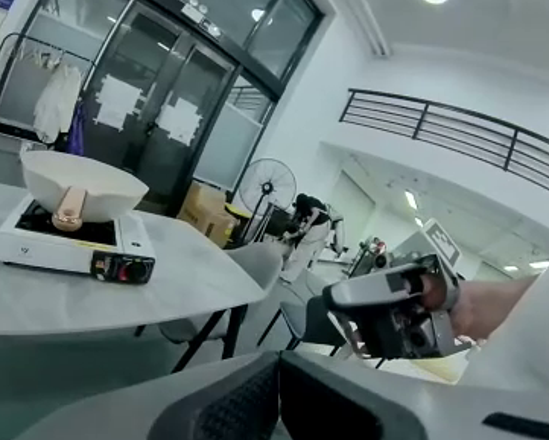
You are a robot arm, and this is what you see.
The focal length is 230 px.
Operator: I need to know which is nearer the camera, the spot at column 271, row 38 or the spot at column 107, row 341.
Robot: The spot at column 107, row 341
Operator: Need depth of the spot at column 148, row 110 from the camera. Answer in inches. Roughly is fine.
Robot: 101 in
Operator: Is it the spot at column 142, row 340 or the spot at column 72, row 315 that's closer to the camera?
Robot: The spot at column 72, row 315
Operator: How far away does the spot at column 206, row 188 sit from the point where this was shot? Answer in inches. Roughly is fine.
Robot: 121 in
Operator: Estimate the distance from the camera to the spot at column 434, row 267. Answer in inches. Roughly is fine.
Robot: 10 in
